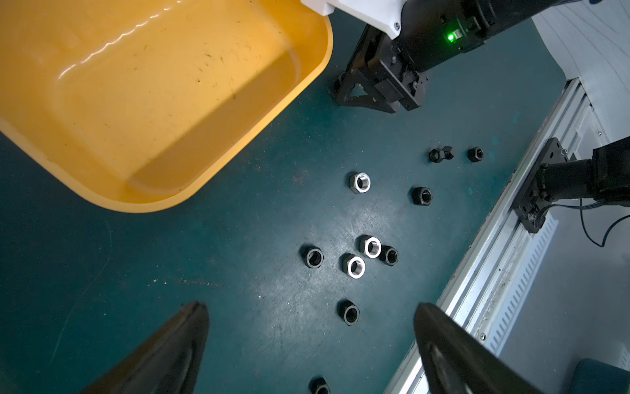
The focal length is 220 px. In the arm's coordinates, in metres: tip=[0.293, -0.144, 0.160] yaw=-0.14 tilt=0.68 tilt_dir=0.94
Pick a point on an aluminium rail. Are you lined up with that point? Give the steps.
Aluminium rail: at (493, 273)
Where the gripper would land, going straight down: (261, 257)
Offset right in the image ≈ 0.378 m
Offset up in the image ≈ -0.047 m
Image right, in the arm's axes = (cos(yaw), sin(yaw)) = (cos(-0.14), sin(-0.14)) = (0.990, -0.140)
Image up, in the arm's axes = (-sin(yaw), cos(yaw)) = (0.140, 0.990)
Move = offset right * image right + offset up * image up = 0.378 * (0.990, -0.140) + (-0.047) * (0.140, 0.990) = (0.368, -0.099) m
Goal = tip + move = (0.293, -0.144) + (0.368, -0.099) = (0.661, -0.243) m
Distance to move = sqrt(0.368^2 + (-0.099)^2) = 0.381 m
Lined up (within 0.02 m)? 0.381 >= 0.02, so no
